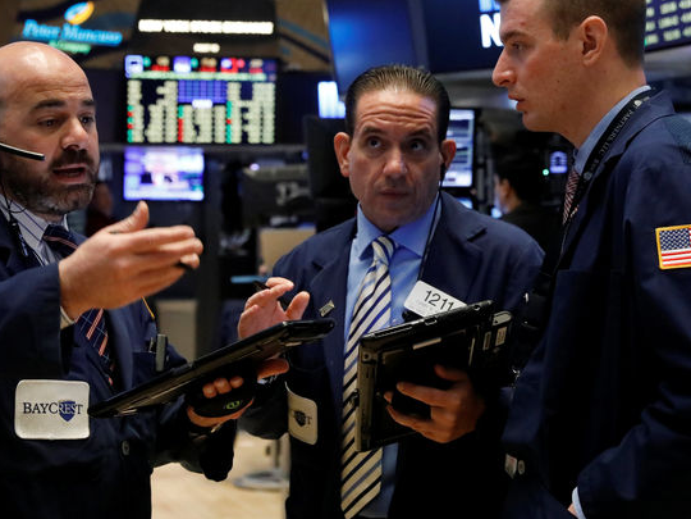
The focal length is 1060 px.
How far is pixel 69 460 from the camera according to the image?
1838 millimetres

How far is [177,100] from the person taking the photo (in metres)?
8.87

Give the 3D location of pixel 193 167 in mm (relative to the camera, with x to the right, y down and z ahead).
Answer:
(-1403, -852, 9723)

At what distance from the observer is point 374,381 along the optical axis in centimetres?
192

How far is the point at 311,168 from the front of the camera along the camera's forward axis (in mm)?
4697

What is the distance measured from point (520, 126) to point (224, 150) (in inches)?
210

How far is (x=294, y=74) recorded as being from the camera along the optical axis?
9601mm

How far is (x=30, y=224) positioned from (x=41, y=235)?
34mm

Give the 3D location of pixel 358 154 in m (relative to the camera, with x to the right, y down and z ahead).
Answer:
(0.03, -0.24, 2.46)

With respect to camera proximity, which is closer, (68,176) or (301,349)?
(68,176)

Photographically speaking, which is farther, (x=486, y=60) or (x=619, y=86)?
(x=486, y=60)

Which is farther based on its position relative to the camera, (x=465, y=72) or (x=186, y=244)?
(x=465, y=72)

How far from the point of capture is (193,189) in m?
9.74

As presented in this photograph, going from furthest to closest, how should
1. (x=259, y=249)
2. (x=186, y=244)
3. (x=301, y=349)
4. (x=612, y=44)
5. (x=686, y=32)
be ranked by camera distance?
(x=259, y=249), (x=686, y=32), (x=301, y=349), (x=612, y=44), (x=186, y=244)

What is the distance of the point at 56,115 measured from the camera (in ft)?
6.47

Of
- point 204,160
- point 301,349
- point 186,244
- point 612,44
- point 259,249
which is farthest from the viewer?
point 204,160

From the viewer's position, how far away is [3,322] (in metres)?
1.54

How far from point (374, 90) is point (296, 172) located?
16.2 feet

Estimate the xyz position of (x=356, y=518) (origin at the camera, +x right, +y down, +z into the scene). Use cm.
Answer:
(2, 54, 222)

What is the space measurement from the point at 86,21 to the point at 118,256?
8.66 meters

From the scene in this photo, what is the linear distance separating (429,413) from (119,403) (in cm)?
63

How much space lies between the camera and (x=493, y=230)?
2398mm

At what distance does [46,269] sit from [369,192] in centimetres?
100
